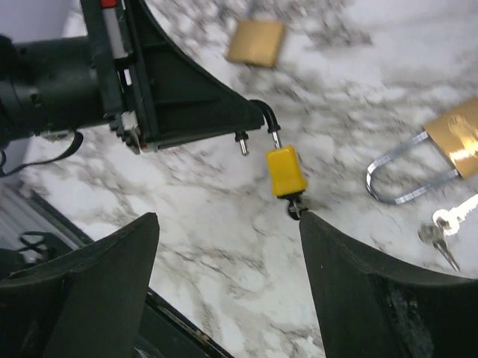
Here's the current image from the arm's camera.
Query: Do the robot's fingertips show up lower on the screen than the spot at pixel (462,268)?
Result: No
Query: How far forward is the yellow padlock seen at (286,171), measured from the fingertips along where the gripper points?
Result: Approx. 7.2 cm
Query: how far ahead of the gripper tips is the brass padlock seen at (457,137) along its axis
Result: Approx. 10.3 cm
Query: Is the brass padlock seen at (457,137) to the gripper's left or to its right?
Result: Right
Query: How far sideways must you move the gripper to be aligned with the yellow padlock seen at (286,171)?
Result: Right 4.2 cm
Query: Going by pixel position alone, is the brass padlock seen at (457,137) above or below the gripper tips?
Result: Above
